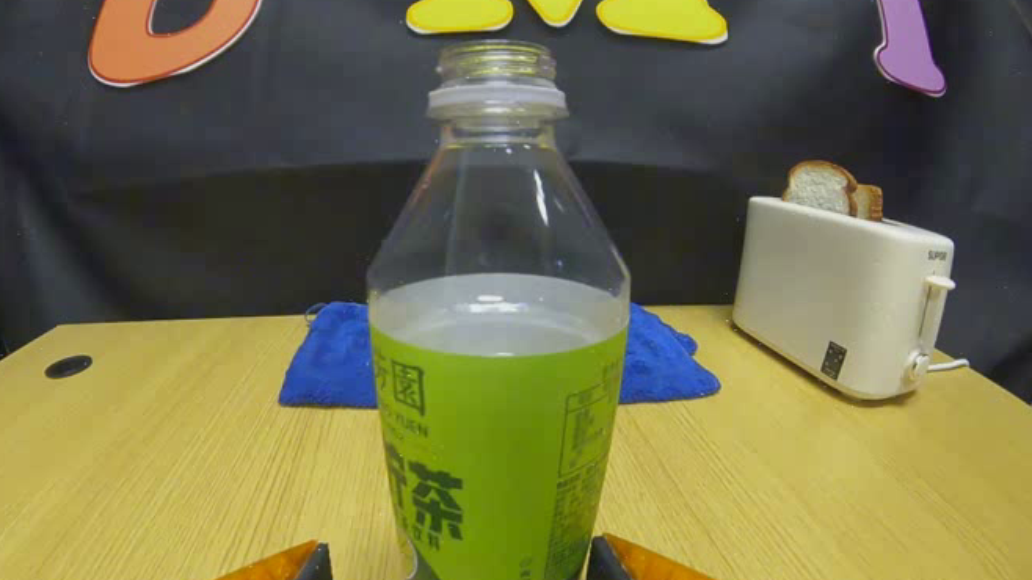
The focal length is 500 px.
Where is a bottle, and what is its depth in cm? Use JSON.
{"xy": [494, 279], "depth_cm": 9.0}
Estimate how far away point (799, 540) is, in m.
0.18
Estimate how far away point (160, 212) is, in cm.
47.5
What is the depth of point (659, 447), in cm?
27.1
